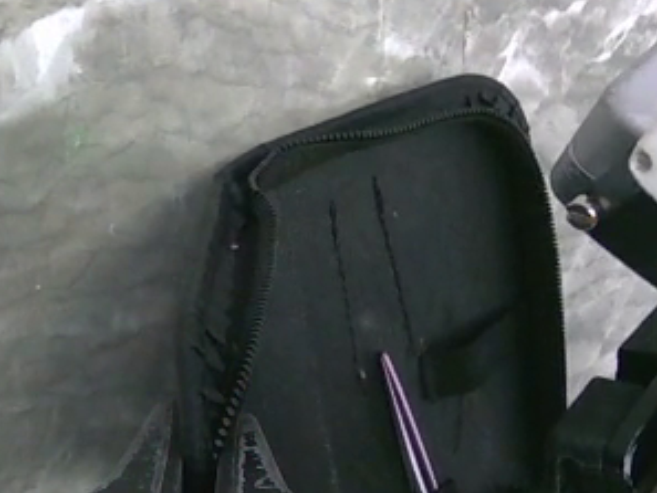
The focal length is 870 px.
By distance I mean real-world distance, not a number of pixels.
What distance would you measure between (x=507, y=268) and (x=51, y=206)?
0.140 m

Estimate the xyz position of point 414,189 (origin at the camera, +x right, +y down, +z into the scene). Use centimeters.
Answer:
(2.2, -1.5, 23.5)

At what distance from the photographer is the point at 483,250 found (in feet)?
0.838

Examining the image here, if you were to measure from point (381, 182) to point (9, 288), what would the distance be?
0.098 metres

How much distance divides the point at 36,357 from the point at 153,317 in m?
0.029

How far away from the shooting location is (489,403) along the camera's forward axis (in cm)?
26.7

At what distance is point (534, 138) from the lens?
0.879 ft

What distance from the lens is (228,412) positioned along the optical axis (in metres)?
0.139

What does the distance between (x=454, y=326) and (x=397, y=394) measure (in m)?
0.027

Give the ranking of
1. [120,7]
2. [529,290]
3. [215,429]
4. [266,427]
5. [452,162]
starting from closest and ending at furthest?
1. [215,429]
2. [120,7]
3. [266,427]
4. [452,162]
5. [529,290]

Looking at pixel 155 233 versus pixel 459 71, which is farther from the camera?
pixel 459 71

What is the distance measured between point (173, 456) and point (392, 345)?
13.1 cm

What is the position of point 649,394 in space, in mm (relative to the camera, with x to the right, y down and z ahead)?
(62, 29, 173)

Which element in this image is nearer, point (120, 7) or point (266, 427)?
point (120, 7)

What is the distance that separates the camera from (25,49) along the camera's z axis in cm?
17.0

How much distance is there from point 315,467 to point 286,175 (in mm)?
78

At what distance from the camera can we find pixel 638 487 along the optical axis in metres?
0.167

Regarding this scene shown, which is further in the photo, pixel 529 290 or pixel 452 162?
pixel 529 290

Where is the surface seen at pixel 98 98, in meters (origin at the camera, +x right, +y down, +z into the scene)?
(-0.048, -0.031, 0.181)

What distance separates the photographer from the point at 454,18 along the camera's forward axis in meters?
0.239

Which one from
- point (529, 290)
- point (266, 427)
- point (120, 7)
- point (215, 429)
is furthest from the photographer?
point (529, 290)

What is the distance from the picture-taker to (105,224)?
7.34 inches

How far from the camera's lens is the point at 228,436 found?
126 mm
